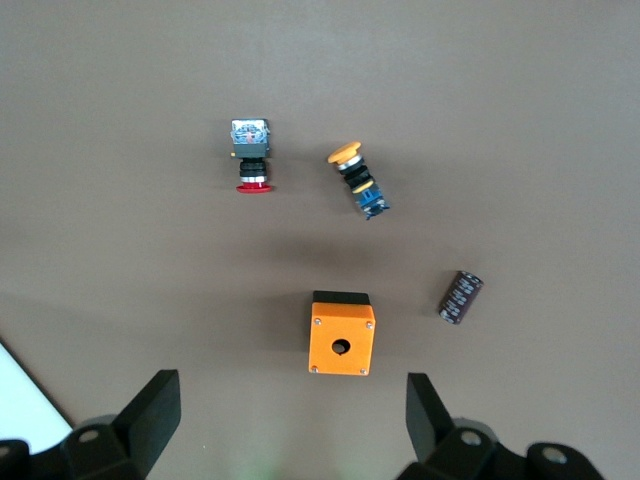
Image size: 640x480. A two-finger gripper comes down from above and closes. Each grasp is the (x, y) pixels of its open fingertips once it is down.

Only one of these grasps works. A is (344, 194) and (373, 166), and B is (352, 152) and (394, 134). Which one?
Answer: A

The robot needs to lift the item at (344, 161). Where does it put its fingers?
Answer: [[340, 190], [378, 167]]

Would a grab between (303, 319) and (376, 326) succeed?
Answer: Yes

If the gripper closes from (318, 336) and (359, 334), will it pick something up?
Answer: No

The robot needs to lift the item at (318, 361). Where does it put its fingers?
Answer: [[303, 330], [376, 333]]

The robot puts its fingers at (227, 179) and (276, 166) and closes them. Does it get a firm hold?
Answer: Yes

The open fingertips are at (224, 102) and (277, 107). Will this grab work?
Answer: No

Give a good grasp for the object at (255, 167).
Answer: [[229, 155], [279, 154]]

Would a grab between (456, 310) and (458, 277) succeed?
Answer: No

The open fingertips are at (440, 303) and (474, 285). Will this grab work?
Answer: No

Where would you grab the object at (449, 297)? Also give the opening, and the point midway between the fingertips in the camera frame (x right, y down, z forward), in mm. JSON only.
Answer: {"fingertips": [[437, 277], [479, 305]], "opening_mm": 71, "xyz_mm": [172, 63, 487]}

